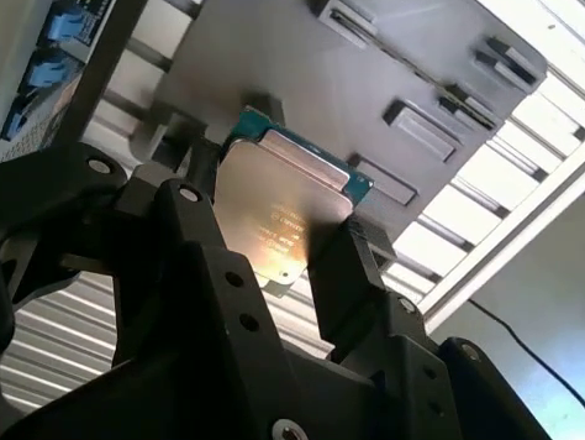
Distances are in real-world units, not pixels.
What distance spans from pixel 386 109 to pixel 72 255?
285mm

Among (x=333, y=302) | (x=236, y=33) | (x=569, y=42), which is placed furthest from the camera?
(x=569, y=42)

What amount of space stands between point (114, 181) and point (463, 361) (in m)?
0.087

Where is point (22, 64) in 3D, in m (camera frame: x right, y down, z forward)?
(-0.093, -0.053, 0.161)

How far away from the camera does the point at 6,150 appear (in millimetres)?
199

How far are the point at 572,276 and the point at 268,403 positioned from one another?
5.725 feet

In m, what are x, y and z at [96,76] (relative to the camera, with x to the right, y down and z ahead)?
(-0.124, -0.091, 0.301)

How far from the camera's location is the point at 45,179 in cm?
8.9

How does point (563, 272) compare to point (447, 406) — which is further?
point (563, 272)

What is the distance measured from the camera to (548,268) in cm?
154.5

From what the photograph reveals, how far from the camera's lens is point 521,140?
37.7 centimetres

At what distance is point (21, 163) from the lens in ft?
0.297

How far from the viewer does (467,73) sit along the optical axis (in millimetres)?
337

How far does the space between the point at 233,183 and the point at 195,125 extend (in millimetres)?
214

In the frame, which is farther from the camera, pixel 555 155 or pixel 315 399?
pixel 555 155

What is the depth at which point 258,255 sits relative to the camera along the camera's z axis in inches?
5.76

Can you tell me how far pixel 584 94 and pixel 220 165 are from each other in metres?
0.332

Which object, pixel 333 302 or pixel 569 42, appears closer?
pixel 333 302

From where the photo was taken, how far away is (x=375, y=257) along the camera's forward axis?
37.2 centimetres

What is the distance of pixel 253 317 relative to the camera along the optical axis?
0.261ft

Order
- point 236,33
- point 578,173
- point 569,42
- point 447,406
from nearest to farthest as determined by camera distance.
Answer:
1. point 447,406
2. point 236,33
3. point 569,42
4. point 578,173

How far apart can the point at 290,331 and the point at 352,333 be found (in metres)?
0.345

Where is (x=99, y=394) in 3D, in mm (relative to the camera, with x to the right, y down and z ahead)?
(-26, 24, 64)
